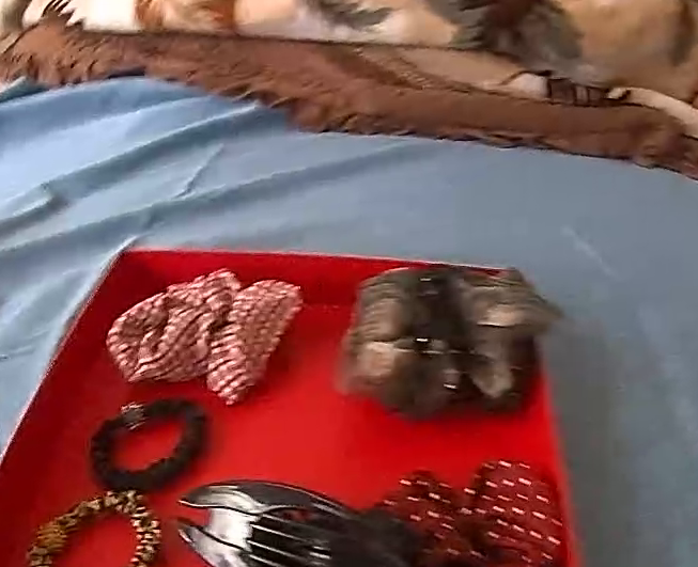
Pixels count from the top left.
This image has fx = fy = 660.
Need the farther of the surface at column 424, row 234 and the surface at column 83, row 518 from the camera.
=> Probably the surface at column 424, row 234.
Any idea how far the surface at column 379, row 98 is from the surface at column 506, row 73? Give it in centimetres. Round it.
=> I'd say 12 cm.
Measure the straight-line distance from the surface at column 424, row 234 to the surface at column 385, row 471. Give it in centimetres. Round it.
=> Somewhere around 21 cm.
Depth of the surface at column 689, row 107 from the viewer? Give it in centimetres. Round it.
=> I'd estimate 57 cm.
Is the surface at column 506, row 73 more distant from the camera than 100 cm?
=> nope
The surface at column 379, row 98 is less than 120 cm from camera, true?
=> yep
